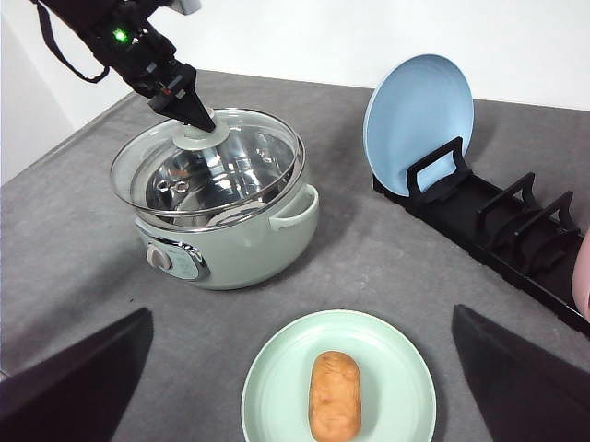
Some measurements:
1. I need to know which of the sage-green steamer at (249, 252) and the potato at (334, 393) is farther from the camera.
The sage-green steamer is more distant.
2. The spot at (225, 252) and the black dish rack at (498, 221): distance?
~36.7cm
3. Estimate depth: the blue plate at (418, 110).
Maybe 61.7cm.
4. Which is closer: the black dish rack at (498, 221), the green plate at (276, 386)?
The green plate, I think.
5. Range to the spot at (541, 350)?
That's 9.4cm.
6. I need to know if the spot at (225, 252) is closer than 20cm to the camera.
No
